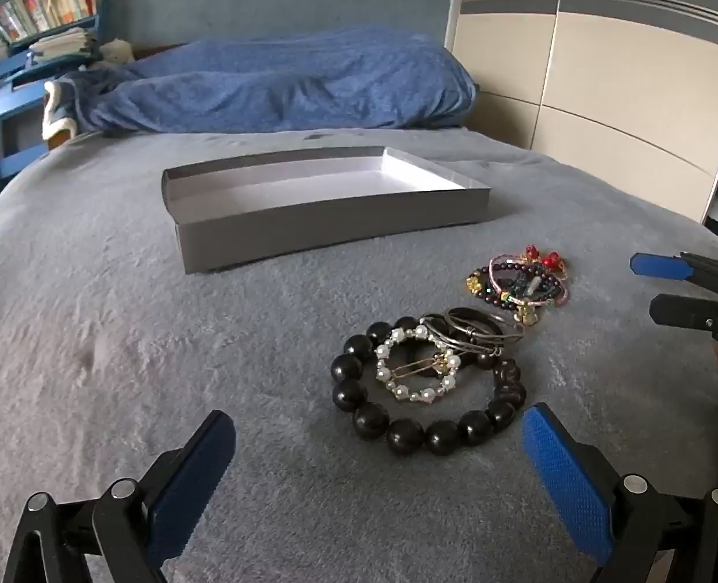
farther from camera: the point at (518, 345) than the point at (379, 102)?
no

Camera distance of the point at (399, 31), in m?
1.145 m

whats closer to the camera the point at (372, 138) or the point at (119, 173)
the point at (119, 173)

